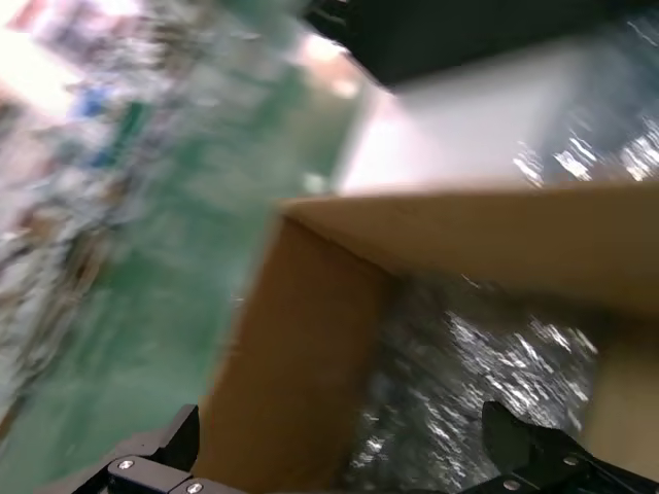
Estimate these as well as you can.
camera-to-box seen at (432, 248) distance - 26 cm.
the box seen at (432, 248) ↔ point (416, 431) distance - 15 cm.
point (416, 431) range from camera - 31 cm.
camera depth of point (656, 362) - 22 cm.
